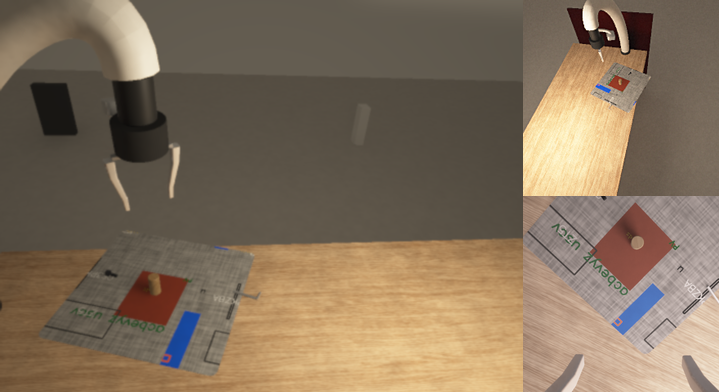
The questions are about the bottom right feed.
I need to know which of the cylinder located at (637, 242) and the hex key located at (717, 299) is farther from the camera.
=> The hex key
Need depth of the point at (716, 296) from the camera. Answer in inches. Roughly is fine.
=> 17 in
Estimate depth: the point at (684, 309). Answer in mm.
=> 444 mm
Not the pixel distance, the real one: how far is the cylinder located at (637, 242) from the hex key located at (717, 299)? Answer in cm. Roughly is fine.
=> 22 cm
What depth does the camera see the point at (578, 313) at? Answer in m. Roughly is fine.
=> 0.46 m
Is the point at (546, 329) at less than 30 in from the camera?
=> Yes
